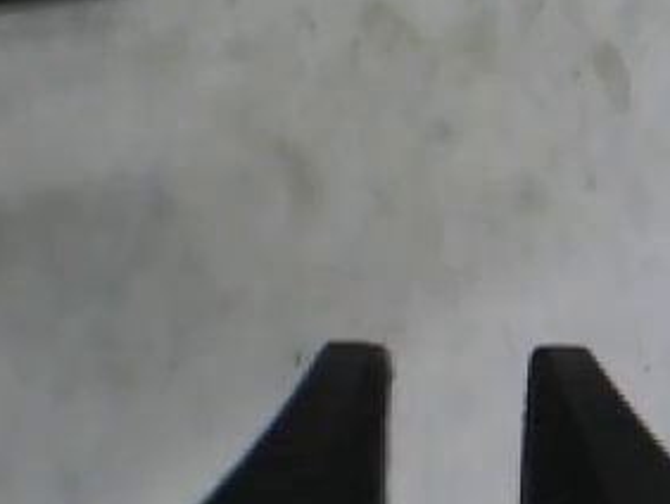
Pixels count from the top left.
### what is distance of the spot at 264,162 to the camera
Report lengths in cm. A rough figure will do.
Approx. 27 cm

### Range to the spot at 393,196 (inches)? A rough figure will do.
Approx. 11 in

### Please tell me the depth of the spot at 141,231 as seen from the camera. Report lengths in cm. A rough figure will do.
Approx. 25 cm

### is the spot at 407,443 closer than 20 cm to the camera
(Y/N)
N

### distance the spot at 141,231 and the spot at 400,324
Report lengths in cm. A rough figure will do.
Approx. 7 cm

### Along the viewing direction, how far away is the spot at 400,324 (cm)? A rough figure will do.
Approx. 28 cm

